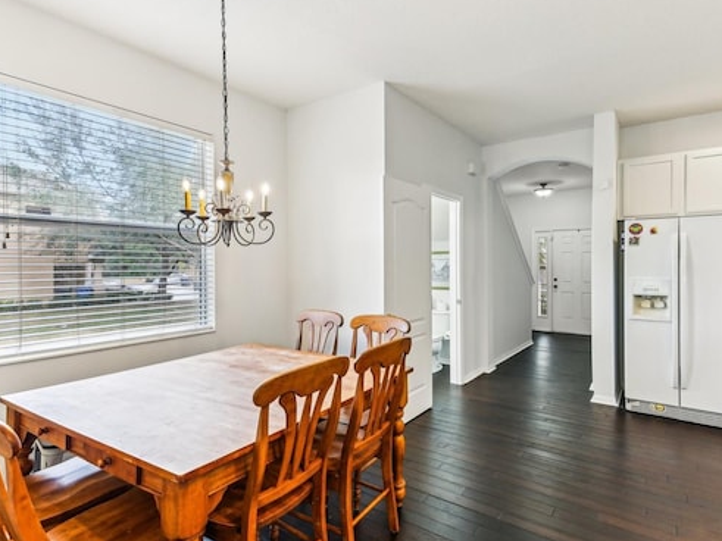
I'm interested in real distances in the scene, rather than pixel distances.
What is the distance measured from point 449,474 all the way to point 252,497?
1658 mm

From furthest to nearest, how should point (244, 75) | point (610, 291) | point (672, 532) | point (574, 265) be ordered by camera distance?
point (574, 265), point (610, 291), point (244, 75), point (672, 532)

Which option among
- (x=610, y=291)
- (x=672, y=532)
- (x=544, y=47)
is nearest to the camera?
(x=672, y=532)

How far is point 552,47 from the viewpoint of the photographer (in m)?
2.65

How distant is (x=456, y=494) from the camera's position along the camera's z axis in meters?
2.37

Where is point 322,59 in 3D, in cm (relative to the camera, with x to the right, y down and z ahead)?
(-26, -149, 290)

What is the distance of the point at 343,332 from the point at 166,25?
245 centimetres

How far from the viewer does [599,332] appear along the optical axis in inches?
151

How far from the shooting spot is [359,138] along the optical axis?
11.2ft

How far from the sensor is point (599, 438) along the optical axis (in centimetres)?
306

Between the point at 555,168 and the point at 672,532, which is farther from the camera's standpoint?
the point at 555,168

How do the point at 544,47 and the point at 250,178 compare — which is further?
the point at 250,178

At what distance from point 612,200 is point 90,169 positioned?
4193 mm

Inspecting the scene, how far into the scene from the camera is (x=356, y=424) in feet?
5.47

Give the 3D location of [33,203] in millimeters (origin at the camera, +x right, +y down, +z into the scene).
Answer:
(-1832, -376, 2404)

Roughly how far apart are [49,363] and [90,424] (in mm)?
1152

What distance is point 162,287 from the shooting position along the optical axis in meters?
3.02

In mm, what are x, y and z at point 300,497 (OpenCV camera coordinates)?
(-225, 866, 1586)

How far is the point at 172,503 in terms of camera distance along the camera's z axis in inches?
48.6

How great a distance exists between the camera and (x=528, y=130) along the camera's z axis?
171 inches

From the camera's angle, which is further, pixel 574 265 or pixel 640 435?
pixel 574 265

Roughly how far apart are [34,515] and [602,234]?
4264 mm

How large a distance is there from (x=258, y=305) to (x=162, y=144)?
1.45 m
